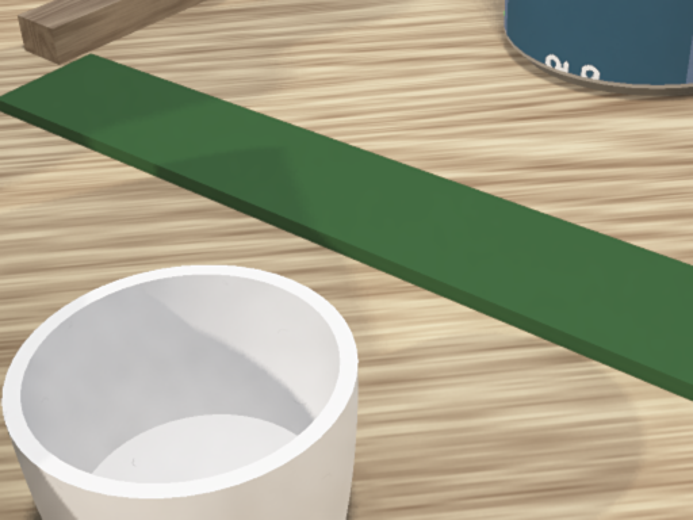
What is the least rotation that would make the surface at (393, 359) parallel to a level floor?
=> ~0 degrees.
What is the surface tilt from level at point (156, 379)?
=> ~83 degrees.
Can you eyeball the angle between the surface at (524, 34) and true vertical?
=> ~0 degrees.
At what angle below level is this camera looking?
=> ~35 degrees.
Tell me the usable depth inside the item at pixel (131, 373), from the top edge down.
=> ~3 cm.
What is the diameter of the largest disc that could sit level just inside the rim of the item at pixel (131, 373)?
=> ~4 cm.
